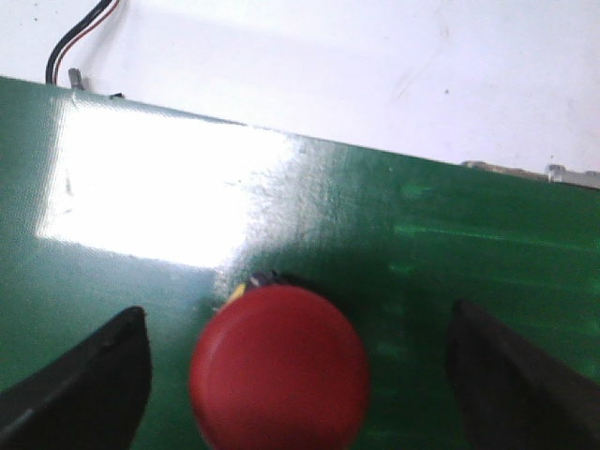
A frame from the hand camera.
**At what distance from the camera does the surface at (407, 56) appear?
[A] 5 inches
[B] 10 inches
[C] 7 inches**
[B] 10 inches

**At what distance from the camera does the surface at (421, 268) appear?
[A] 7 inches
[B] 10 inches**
[A] 7 inches

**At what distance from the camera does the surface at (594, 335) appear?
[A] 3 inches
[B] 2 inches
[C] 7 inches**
[C] 7 inches

